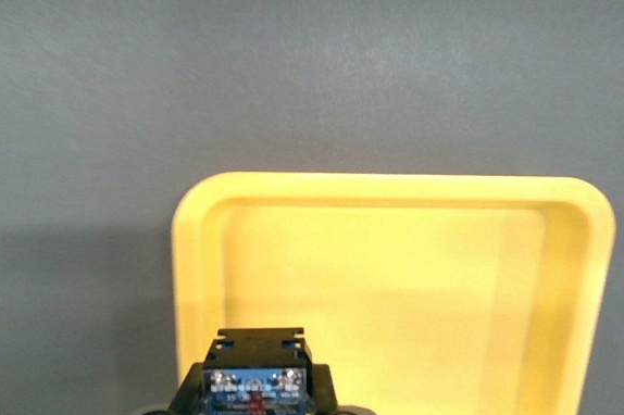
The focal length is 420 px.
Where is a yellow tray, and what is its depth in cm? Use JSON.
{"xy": [446, 292], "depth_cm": 28.6}
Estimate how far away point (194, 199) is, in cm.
23.1
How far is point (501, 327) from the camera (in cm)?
29.5
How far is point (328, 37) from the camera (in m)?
0.246
